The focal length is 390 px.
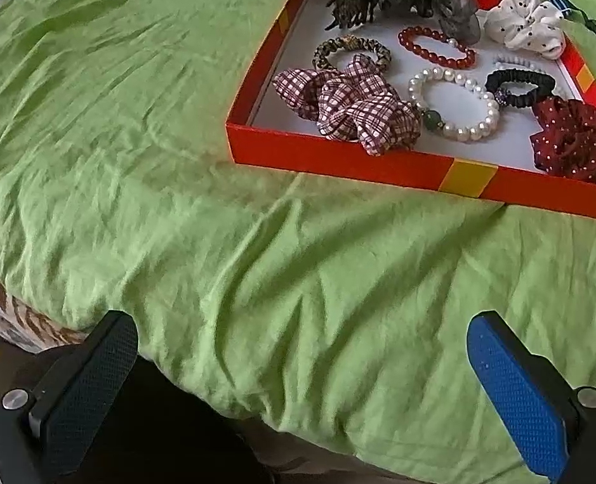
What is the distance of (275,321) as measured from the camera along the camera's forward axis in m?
0.18

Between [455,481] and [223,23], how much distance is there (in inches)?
15.03

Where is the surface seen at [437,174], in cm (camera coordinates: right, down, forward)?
(7.4, -3.5, 19.5)

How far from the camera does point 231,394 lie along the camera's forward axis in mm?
167

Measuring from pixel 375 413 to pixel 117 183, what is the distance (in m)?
0.18

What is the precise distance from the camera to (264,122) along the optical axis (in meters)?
0.23

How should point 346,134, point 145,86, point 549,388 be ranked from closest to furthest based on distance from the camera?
point 549,388
point 346,134
point 145,86

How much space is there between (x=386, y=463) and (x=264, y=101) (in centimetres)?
22.6

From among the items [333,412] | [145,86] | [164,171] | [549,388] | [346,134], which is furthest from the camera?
[145,86]

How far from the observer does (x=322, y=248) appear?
18.5 centimetres

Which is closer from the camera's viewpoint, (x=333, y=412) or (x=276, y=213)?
(x=333, y=412)

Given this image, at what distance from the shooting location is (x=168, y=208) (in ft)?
0.63

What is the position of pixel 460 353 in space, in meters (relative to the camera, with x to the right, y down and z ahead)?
(0.077, 0.055, 0.170)

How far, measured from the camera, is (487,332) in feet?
0.32

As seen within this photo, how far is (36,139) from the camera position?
22.7 cm

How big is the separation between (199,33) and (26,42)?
188 millimetres

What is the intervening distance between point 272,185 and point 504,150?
0.486 feet

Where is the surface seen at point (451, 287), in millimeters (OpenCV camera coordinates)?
(76, 24, 183)

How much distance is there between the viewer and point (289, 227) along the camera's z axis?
188 mm

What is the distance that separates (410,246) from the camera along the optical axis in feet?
0.61

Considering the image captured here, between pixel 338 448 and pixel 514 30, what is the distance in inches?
13.49

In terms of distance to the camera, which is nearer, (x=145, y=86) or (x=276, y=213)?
(x=276, y=213)
